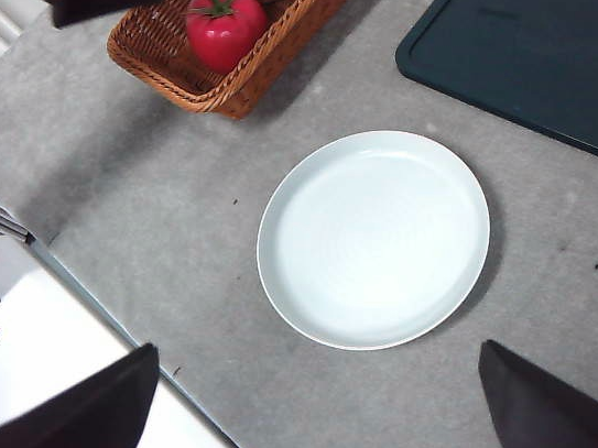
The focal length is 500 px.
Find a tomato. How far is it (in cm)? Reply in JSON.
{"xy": [226, 20], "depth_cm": 46.2}
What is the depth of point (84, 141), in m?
0.567
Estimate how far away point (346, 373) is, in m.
0.367
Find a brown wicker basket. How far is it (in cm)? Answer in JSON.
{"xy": [148, 42], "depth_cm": 54.0}
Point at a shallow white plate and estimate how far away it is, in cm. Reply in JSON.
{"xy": [372, 242], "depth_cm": 39.7}
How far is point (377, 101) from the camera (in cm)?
45.2
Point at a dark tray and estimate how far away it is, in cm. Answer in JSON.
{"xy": [556, 53], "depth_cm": 40.6}
